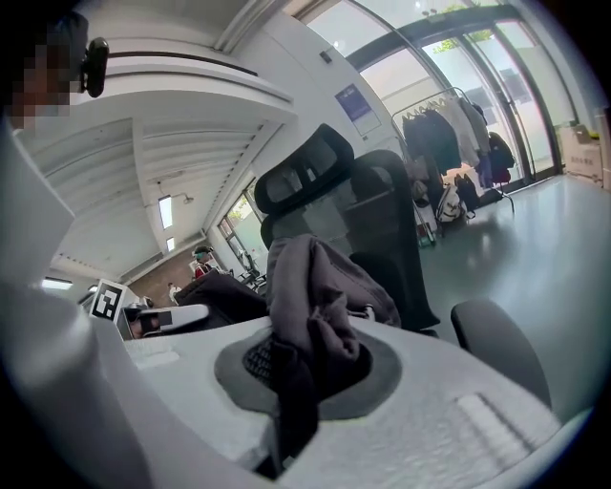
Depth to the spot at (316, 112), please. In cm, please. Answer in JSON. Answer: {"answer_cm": 164.8}
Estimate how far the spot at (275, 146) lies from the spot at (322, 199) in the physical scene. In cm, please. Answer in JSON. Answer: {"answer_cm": 237.0}
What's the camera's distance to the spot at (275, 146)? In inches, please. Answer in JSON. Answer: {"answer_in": 86.4}
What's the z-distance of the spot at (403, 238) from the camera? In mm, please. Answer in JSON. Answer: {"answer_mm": 328}
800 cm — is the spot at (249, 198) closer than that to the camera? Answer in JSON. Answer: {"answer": true}
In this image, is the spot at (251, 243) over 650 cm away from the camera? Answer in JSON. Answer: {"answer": false}
